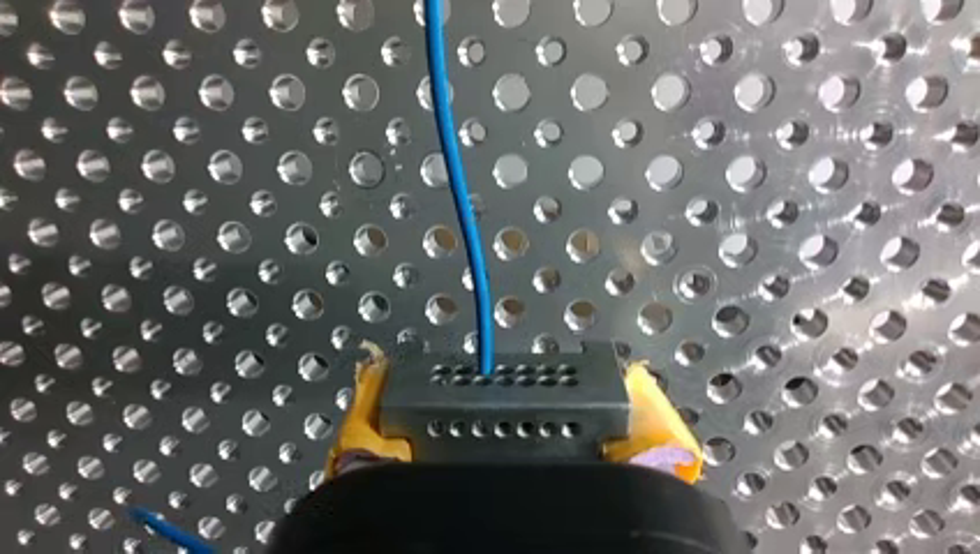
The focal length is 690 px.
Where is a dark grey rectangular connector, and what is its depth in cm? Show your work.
Location: (535, 412)
Edge pixels: (381, 409), (626, 400)
Apparent size = √((626 - 381)² + (409 - 400)²) = 245 px
Physical size ≈ 4.3 cm
Distance from the camera = focal length × physical size / apparent size = 690 × 4.3 / 245 = 12.1 cm
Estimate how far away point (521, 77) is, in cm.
17.8
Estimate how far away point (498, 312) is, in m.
0.198
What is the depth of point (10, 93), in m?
0.198
